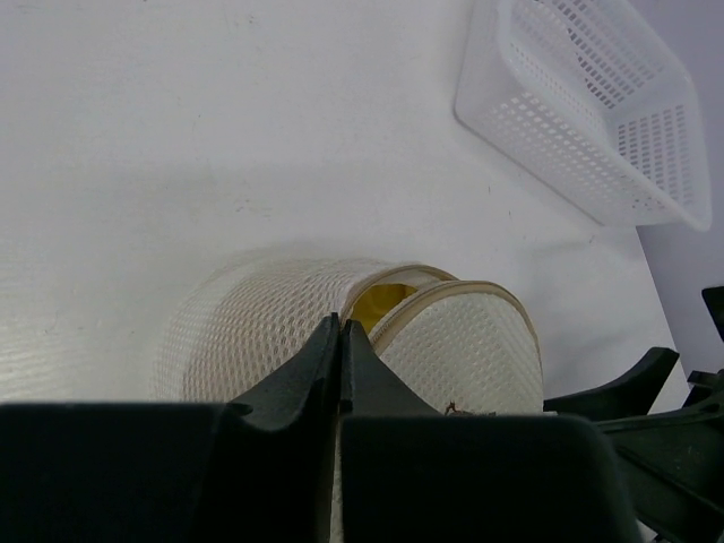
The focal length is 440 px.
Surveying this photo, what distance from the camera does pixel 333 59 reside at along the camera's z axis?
40.1 centimetres

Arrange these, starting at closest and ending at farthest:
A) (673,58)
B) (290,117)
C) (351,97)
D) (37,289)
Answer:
(37,289) → (290,117) → (351,97) → (673,58)

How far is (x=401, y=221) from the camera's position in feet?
1.29

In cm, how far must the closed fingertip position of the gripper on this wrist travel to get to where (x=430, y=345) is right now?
4.7

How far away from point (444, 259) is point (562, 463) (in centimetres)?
38.5

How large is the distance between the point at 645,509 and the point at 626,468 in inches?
0.73

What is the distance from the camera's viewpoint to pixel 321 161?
1.202 ft

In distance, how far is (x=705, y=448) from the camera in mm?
208

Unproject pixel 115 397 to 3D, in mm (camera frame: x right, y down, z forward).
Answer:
(-139, 70, 250)

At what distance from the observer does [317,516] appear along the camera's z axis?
0.07 metres

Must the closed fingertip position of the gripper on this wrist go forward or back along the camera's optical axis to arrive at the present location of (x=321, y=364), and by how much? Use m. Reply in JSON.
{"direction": "back", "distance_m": 0.048}

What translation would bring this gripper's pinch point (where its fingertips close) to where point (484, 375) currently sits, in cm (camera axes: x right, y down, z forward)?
(6.3, 2.8, 5.4)

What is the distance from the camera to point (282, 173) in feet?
1.13

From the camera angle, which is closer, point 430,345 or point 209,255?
point 430,345

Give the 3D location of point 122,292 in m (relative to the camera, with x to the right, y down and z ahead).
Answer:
(-0.143, 0.011, 0.265)

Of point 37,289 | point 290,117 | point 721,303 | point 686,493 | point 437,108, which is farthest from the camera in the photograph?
point 437,108

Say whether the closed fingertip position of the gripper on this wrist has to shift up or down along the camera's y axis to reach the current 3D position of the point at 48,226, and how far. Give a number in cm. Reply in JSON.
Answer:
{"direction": "up", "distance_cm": 4.5}

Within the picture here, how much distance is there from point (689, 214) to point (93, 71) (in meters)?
0.56

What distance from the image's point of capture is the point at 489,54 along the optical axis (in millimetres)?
388

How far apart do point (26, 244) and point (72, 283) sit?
32mm

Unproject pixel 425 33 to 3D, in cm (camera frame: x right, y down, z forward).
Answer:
(7.2, -26.4, 48.2)

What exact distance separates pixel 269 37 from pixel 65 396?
30.8 centimetres

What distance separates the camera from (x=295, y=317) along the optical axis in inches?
6.91

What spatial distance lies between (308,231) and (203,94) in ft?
0.42

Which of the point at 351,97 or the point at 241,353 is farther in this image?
the point at 351,97

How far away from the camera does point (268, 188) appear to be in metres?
0.34

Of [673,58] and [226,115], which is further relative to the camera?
[673,58]
